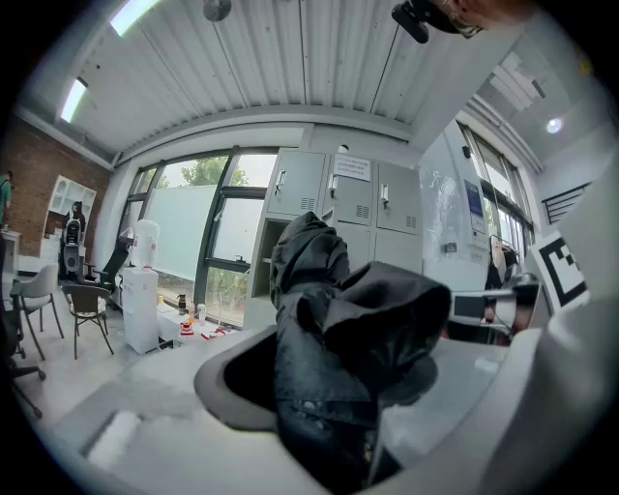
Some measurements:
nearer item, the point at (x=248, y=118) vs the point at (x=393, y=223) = point at (x=393, y=223)
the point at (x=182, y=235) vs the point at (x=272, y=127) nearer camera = point at (x=272, y=127)
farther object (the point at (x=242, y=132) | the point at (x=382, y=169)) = point at (x=242, y=132)
